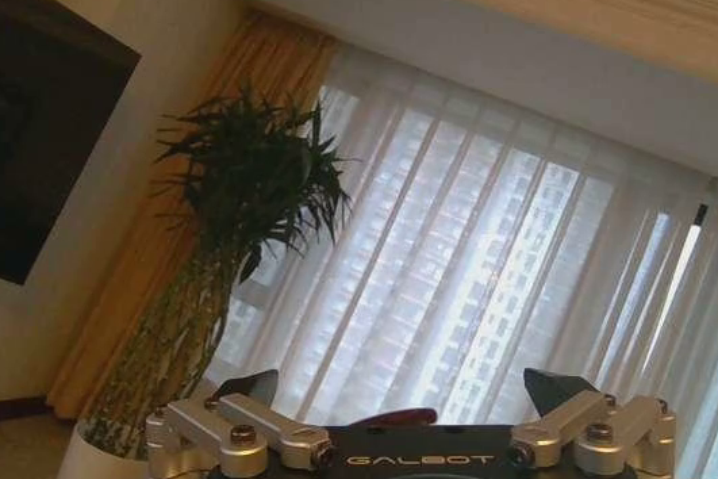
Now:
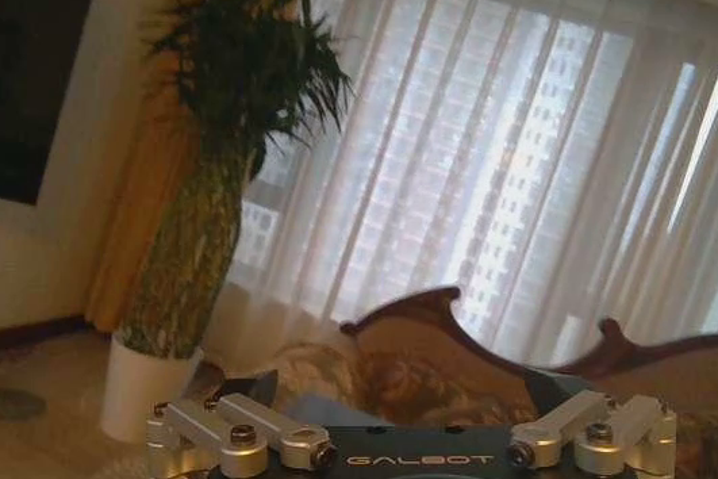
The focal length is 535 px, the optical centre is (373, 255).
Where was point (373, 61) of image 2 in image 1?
[372, 179]
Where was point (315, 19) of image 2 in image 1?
[323, 141]
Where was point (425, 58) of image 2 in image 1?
[423, 176]
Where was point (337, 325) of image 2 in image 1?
hidden
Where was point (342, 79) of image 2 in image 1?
[342, 195]
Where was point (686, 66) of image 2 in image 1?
[660, 216]
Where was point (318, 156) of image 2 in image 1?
[309, 259]
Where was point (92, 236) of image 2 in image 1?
[71, 317]
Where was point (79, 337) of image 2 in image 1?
[35, 423]
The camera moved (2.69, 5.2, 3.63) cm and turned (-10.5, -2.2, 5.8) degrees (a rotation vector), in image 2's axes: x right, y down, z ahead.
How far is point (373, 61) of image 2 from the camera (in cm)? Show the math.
In image 1: (372, 179)
Lens distortion: small
Without the rotation = (372, 179) rotated by (10.5, 2.2, -5.8) degrees = (380, 75)
Parallax in y = 75 − 61 = 14 px
Pixels from centre = 75 − 255 = -180 px
Depth = (focal length × move down − pixels from centre × move ahead) / parallax = (535 × 5.2 − (-180) × 3.63) / 14 = (2782 − (-653.4)) / 14 = 3435.4 / 14 = 245.4 cm
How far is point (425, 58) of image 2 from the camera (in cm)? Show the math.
In image 1: (423, 176)
Lens distortion: small
Without the rotation = (423, 176) rotated by (10.5, 2.2, -5.8) degrees = (433, 65)
Parallax in x = 433 − 425 = 8 px, too small to triangulate
Depth by eye ≈ 245.2 cm
